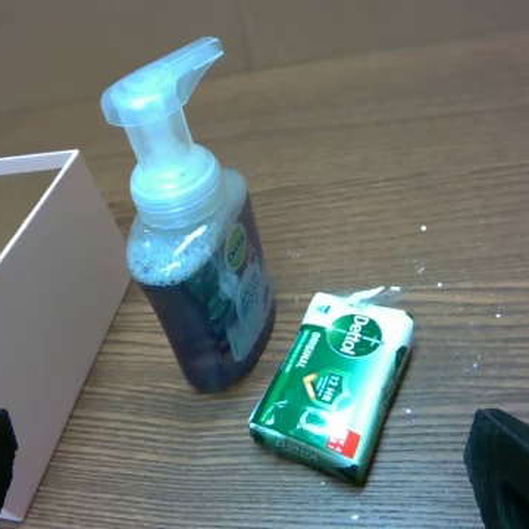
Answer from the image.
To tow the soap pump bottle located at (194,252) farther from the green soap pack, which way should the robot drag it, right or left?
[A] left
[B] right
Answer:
[A] left
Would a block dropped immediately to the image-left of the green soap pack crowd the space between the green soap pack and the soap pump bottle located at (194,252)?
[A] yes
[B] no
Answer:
[A] yes
